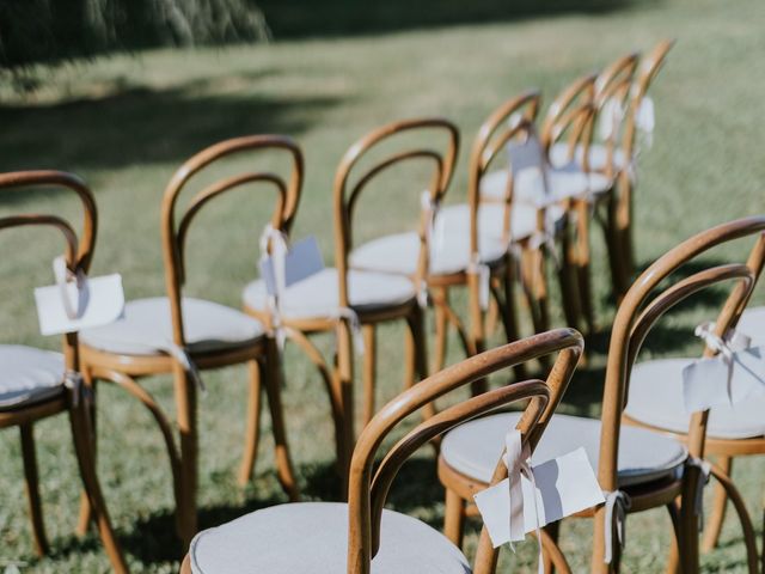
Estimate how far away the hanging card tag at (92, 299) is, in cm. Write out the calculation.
Edges: (37, 313), (124, 296)
True size ≈ 20.8 cm
Size in pixels = √((124 - 37)² + (313 - 296)²) = 89 px
Focal length ≈ 1150 px
Distance from the camera = focal length × true size / size in pixels = 1150 × 20.8 / 89 = 268.8 cm
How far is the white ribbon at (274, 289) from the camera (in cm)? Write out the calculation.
Edges: (278, 229), (278, 351)
True size ≈ 34.0 cm
Size in pixels = 351 - 229 = 122 px
Distance from the camera = focal length × true size / size in pixels = 1150 × 34.0 / 122 = 320.5 cm
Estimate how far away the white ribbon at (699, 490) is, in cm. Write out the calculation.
Edges: (689, 457), (701, 532)
True size ≈ 15.8 cm
Size in pixels = √((701 - 689)² + (532 - 457)²) = 76 px
Distance from the camera = focal length × true size / size in pixels = 1150 × 15.8 / 76 = 239.1 cm
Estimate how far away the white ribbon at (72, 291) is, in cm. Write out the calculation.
Edges: (58, 255), (79, 318)
True size ≈ 15.4 cm
Size in pixels = √((79 - 58)² + (318 - 255)²) = 66 px
Distance from the camera = focal length × true size / size in pixels = 1150 × 15.4 / 66 = 268.3 cm
